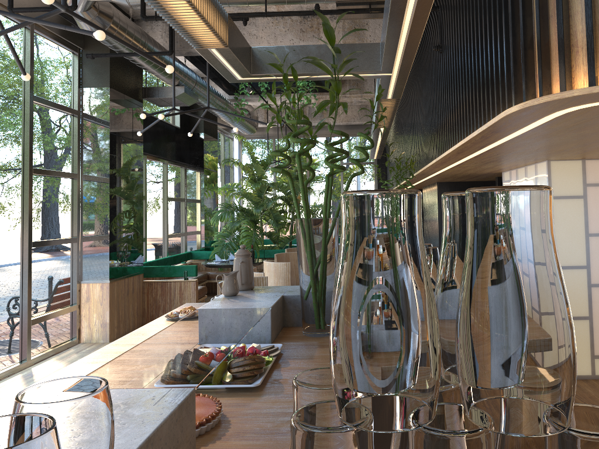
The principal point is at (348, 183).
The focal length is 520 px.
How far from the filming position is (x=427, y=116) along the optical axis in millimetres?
5452

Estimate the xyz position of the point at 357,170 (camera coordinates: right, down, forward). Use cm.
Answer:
(23, -36, 1488)

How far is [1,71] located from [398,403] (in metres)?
6.26

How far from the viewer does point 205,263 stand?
28.9 ft

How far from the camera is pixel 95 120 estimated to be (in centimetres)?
674

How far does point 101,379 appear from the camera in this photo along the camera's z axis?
0.62 m

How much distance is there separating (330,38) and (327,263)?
106 centimetres

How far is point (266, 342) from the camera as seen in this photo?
7.15 ft

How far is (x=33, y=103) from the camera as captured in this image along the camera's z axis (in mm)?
5769

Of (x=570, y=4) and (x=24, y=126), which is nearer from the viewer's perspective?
(x=570, y=4)

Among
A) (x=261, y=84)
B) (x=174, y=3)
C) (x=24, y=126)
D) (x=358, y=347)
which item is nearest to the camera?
(x=358, y=347)

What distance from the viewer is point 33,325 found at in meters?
5.78

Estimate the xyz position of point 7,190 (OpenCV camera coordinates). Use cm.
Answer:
(-356, 8, 540)

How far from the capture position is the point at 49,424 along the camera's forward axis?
19.9 inches

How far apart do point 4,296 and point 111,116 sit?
2.53m

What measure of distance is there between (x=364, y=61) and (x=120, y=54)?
385 cm

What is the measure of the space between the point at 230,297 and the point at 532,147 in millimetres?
2445

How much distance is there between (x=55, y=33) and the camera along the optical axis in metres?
6.18

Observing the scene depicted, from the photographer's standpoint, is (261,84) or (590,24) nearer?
(590,24)

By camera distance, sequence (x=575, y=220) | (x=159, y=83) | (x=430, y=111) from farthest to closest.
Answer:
(x=159, y=83) > (x=430, y=111) > (x=575, y=220)

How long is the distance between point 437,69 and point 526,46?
2402 millimetres

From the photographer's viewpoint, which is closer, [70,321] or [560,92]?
[560,92]

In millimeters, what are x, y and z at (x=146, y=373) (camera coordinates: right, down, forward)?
(-513, 483, 1318)
